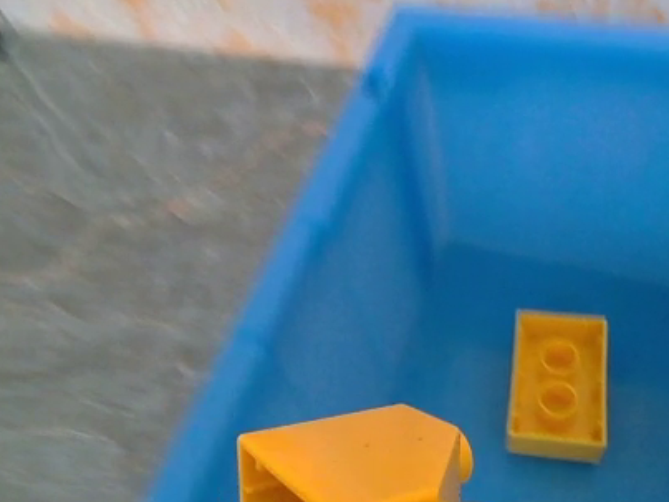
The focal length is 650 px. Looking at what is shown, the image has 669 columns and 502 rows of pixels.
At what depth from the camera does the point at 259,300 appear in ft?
0.517

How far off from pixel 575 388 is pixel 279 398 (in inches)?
4.47

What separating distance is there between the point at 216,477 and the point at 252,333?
0.033m

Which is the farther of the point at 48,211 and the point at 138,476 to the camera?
the point at 48,211

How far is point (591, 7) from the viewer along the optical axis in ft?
0.998

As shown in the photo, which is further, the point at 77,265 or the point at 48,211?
the point at 48,211

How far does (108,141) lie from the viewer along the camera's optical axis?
38.0 cm

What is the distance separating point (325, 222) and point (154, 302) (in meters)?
0.162

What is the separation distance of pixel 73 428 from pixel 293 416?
0.149 metres

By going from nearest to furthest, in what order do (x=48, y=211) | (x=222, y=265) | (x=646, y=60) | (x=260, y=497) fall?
(x=260, y=497) < (x=646, y=60) < (x=222, y=265) < (x=48, y=211)

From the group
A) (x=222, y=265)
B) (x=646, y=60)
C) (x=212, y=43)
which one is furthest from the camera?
(x=212, y=43)

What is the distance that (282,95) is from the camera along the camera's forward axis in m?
0.371

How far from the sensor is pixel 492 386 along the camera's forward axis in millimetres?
245

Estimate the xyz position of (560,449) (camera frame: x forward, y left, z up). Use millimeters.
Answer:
(211, -77, -68)

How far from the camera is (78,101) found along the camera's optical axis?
1.331 ft

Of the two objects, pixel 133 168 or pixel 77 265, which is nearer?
pixel 77 265

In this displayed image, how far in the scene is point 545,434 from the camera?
0.215 metres

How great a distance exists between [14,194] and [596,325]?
0.312 m

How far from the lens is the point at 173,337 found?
11.55 inches

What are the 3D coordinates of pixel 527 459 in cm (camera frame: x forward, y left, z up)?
(22.6, -7.0, -7.6)

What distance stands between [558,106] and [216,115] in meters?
0.219

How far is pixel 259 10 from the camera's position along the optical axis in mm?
390

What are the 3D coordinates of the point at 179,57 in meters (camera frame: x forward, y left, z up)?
(0.411, 0.094, 0.118)
